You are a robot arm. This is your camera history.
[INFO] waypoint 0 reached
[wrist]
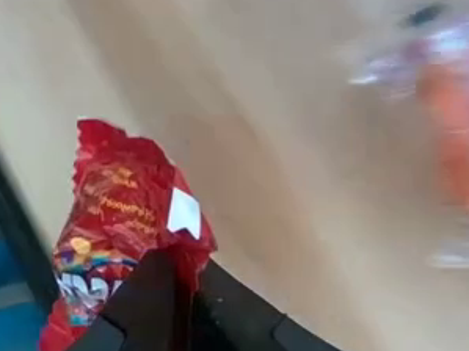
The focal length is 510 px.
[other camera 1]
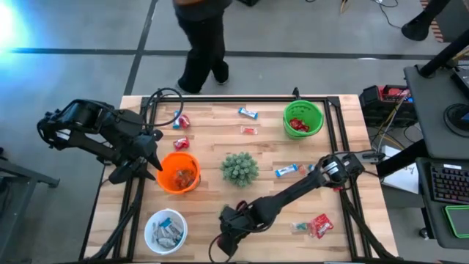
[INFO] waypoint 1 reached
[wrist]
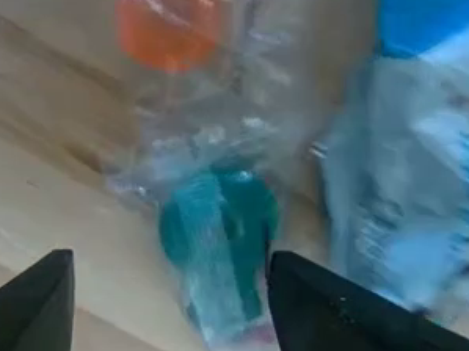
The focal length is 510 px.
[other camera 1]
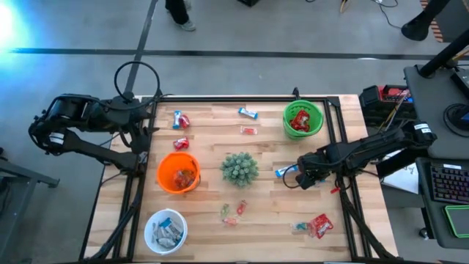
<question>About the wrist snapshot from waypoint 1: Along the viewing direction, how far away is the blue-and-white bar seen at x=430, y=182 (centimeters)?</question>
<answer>10.0 centimeters</answer>
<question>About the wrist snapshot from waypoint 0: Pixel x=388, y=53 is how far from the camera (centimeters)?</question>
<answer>15.0 centimeters</answer>
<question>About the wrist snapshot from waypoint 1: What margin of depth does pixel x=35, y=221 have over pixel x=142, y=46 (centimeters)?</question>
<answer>2.4 centimeters</answer>
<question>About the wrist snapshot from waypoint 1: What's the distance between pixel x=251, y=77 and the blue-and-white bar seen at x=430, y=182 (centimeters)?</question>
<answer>3.7 centimeters</answer>
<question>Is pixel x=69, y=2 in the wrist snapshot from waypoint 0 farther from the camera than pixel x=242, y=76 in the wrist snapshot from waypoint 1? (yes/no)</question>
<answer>yes</answer>
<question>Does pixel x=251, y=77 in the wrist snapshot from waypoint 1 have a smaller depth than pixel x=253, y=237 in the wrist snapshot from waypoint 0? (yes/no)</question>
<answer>yes</answer>
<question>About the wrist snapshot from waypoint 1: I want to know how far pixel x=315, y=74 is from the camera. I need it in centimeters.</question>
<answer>10.2 centimeters</answer>
